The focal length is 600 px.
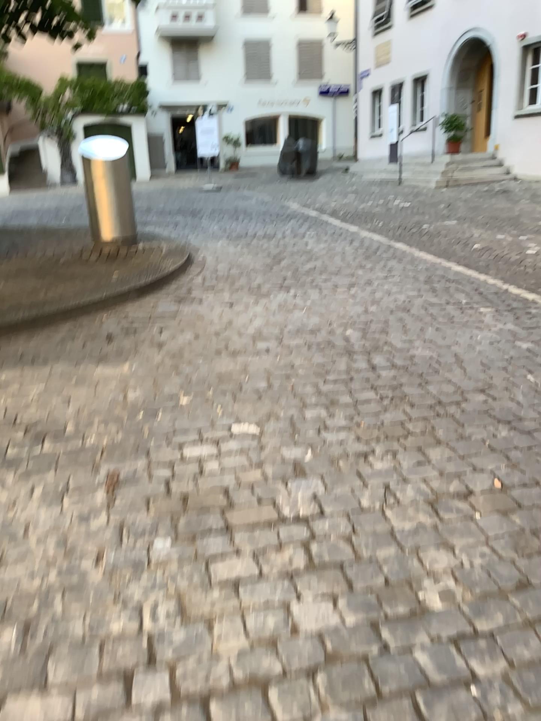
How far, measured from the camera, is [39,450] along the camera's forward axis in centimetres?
262

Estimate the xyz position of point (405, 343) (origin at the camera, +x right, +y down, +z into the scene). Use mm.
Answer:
(925, -61, 4055)

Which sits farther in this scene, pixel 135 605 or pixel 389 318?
pixel 389 318

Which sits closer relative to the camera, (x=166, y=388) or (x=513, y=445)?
(x=513, y=445)

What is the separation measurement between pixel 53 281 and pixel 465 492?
367 centimetres

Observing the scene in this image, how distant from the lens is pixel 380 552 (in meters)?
2.04

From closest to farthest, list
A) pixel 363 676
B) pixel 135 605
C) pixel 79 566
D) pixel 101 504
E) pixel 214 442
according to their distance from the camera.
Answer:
pixel 363 676 < pixel 135 605 < pixel 79 566 < pixel 101 504 < pixel 214 442

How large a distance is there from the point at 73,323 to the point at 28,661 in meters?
2.92

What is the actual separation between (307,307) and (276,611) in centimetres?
325

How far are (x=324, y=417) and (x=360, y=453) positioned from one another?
386 mm

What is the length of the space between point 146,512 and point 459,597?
1.12 meters

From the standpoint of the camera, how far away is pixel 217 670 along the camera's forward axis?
1566 mm

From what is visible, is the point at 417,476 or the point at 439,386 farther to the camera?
the point at 439,386

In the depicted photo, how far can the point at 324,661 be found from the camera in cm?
160

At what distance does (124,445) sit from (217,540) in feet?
2.66

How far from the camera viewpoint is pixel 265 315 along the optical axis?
4566mm

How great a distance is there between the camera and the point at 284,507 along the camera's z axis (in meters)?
2.27

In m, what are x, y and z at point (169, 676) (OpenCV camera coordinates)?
(-0.26, 0.84, 1.55)

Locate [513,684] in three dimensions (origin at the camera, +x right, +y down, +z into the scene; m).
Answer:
(0.63, 0.86, 1.55)

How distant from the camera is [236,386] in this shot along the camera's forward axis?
3.34 m

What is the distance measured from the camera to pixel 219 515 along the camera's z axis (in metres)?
2.21

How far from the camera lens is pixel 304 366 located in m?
3.63

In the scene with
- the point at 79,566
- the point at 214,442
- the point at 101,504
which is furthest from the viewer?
the point at 214,442
